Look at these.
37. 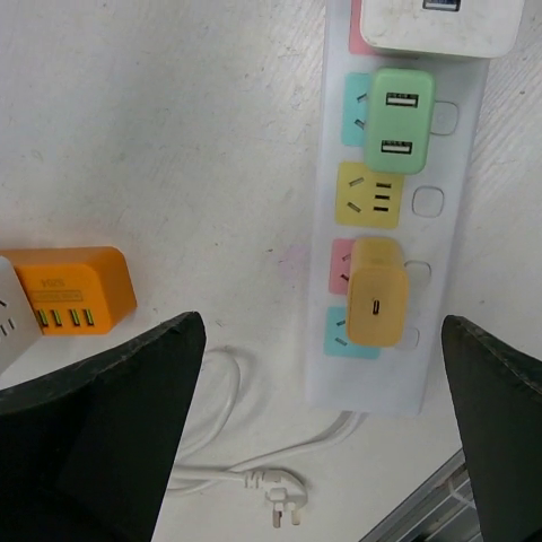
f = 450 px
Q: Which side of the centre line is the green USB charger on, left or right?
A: right
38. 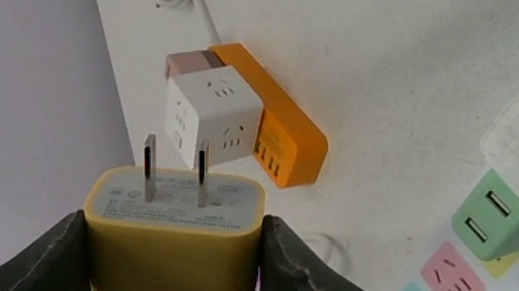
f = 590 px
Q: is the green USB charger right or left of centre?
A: right
